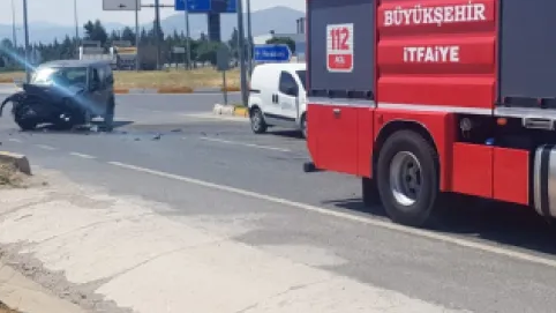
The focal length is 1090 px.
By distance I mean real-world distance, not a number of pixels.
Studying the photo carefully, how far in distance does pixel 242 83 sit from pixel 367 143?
24.9 meters

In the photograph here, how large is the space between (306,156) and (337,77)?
7.77 m

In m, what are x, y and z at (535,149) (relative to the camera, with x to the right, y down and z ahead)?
(2.32, -0.06, 9.68)

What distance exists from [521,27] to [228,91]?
4971cm

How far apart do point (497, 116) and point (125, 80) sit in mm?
70263

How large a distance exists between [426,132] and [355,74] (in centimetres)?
135

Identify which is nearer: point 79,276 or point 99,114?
point 79,276

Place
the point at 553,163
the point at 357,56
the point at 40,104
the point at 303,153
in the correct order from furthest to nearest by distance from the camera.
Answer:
1. the point at 40,104
2. the point at 303,153
3. the point at 357,56
4. the point at 553,163

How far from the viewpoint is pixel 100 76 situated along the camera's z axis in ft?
97.8

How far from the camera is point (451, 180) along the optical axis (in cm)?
1071

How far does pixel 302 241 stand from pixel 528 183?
218 centimetres

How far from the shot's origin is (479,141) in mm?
10597

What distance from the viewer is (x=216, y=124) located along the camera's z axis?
3229 centimetres

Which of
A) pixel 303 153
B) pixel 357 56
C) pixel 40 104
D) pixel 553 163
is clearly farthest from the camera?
pixel 40 104

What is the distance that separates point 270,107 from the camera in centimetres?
2656

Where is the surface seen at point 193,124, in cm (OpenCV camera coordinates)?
(-250, -96, 3239)

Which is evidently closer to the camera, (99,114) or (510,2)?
(510,2)

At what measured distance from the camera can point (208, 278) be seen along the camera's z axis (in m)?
8.81

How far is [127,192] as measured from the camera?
48.5 ft

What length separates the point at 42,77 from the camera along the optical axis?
29216mm

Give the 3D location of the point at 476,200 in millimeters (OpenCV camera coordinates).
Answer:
(2298, 506, 12484)

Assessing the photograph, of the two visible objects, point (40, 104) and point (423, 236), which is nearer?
point (423, 236)

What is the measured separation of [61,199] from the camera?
13387 mm
